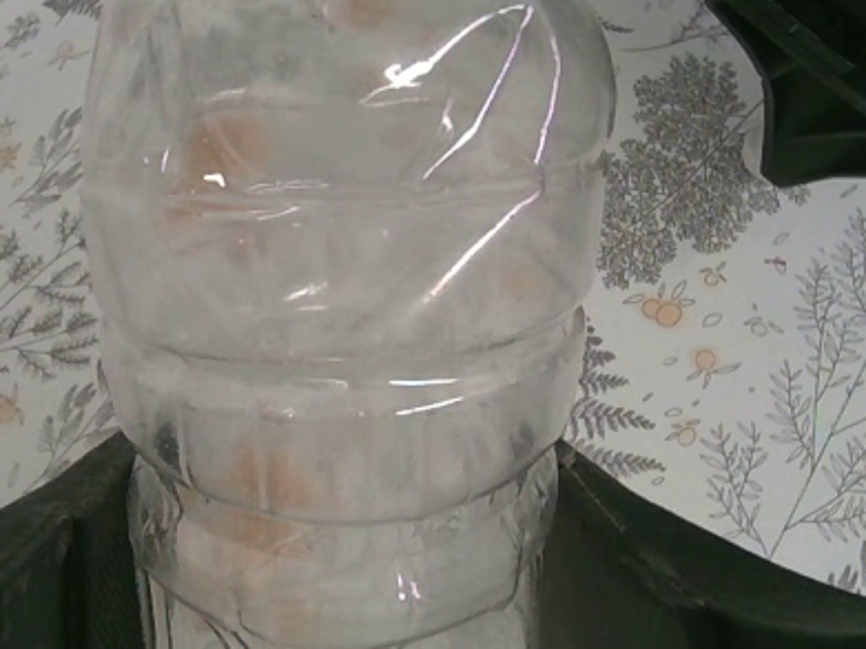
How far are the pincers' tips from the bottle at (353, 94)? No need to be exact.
approximately 68 millimetres
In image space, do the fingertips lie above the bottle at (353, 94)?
no
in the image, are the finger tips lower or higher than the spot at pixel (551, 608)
higher
